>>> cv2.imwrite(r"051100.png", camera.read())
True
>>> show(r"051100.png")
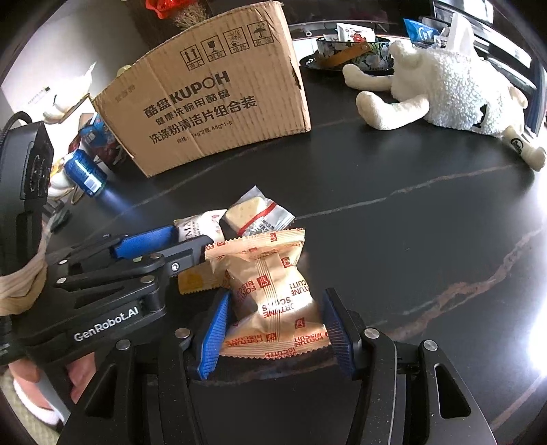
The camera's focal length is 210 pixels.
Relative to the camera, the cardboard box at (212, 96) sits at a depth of 6.6 inches.
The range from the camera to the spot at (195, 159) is 9.4 inches.
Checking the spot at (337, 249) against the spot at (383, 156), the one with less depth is the spot at (337, 249).
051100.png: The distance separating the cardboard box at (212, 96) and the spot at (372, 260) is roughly 8.0 inches.
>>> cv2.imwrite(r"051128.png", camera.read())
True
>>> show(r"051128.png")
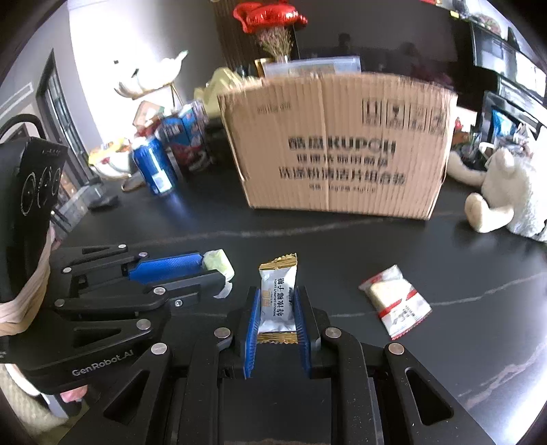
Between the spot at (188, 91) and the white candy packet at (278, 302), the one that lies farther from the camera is the spot at (188, 91).
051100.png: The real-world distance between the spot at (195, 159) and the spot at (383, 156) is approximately 8.6 inches.
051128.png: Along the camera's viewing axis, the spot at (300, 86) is 5.8 inches out.
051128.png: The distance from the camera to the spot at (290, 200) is 9.7 inches.
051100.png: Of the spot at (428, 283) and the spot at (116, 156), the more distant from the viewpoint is the spot at (116, 156).
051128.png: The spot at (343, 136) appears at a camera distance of 6.7 inches.
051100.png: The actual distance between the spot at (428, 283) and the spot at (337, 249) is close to 2.8 inches.
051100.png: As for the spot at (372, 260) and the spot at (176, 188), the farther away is the spot at (176, 188).
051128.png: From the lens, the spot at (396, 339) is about 5.4 inches away.
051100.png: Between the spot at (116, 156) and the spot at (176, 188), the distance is 10.9 inches.
